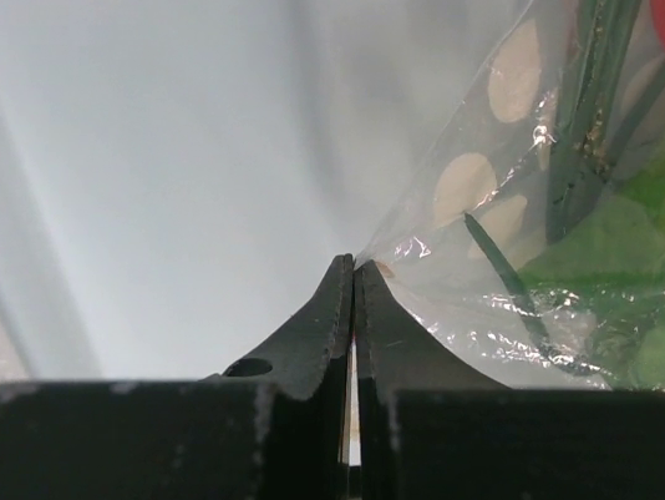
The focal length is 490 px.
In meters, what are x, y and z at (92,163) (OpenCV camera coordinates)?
(-0.115, -0.040, 0.241)

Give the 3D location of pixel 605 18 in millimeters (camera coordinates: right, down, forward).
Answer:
(113, -96, 203)

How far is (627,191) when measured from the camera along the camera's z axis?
0.23m

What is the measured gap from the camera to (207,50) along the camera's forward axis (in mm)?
224

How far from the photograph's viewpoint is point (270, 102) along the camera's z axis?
23.0 cm

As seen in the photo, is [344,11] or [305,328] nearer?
[305,328]

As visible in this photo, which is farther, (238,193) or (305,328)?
(238,193)

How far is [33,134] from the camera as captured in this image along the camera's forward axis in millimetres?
238

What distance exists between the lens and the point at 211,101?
0.756 ft

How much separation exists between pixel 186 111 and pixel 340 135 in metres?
0.07

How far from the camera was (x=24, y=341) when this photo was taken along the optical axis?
27.0cm

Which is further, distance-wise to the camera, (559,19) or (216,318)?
(216,318)

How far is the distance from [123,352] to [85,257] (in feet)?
0.18

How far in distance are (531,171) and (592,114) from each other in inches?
1.38

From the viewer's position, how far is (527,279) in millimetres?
242

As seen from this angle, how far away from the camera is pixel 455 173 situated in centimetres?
23.6

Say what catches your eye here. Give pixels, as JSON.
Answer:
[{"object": "fake food", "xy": [646, 215]}, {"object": "zip-top bag", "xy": [534, 327]}]

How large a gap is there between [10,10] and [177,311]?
154 mm
